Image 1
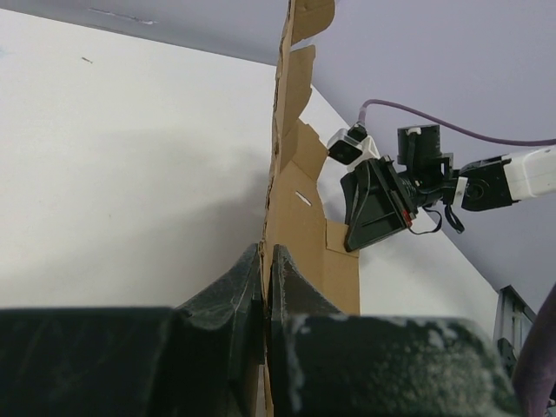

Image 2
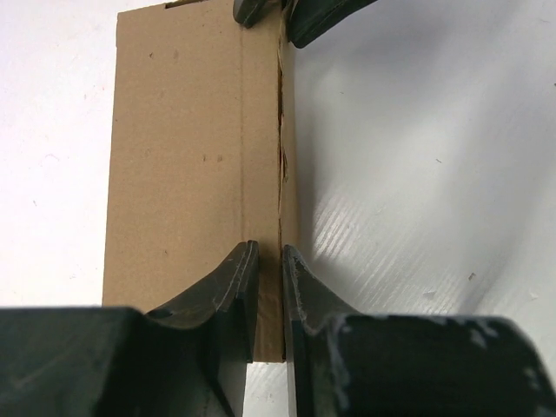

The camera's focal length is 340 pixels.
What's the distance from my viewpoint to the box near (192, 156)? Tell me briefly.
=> It's roughly 16.4 cm from the lens.
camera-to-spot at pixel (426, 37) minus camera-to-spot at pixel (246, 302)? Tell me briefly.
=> It's 9.7 cm farther away.
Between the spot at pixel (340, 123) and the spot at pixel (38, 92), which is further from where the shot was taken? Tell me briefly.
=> The farther one is the spot at pixel (38, 92).
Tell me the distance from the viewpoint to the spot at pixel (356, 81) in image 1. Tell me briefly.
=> About 83.8 cm.
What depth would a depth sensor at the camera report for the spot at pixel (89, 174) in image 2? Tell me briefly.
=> Roughly 25.0 cm from the viewpoint.
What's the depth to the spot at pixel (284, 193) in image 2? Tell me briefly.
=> About 16.3 cm.
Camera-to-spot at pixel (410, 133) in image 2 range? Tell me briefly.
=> 19.1 cm or so.
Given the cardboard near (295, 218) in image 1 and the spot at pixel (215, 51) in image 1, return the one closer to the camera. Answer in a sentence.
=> It looks like the cardboard near (295, 218) in image 1 is nearer.
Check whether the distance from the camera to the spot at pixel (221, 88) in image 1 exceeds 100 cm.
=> No
